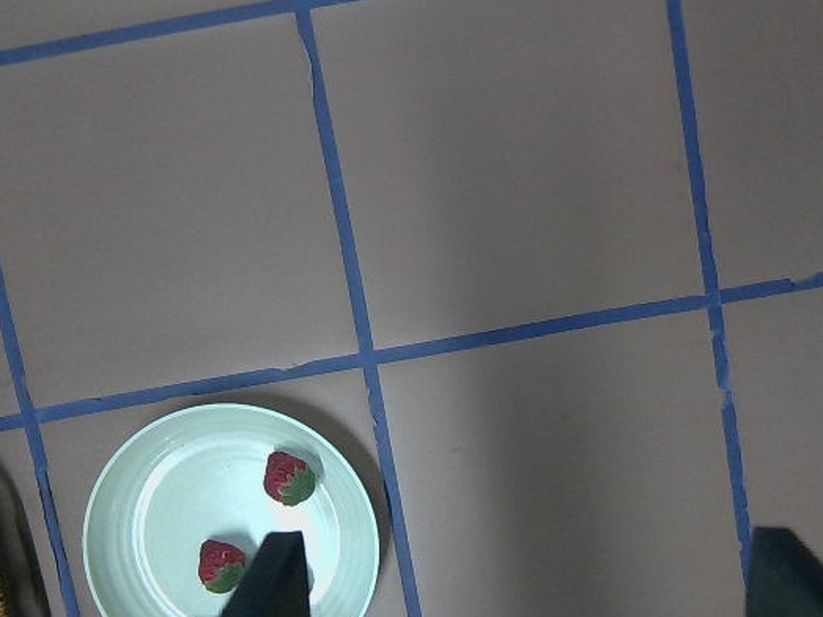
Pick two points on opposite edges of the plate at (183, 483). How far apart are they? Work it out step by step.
True size: about 19.8 cm
Opposite edges: (86, 509), (378, 559)
Size in pixels = sqrt((378 - 86)^2 + (559 - 509)^2) = 296 px
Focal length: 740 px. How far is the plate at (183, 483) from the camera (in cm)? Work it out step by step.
Distance = focal length * true size / size in pixels = 740 * 19.8 / 296 = 49.5 cm
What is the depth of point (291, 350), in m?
0.50
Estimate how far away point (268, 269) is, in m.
0.49
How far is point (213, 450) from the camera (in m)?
0.50
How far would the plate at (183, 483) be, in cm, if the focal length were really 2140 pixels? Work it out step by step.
Distance = focal length * true size / size in pixels = 2140 * 19.8 / 296 = 143.1 cm
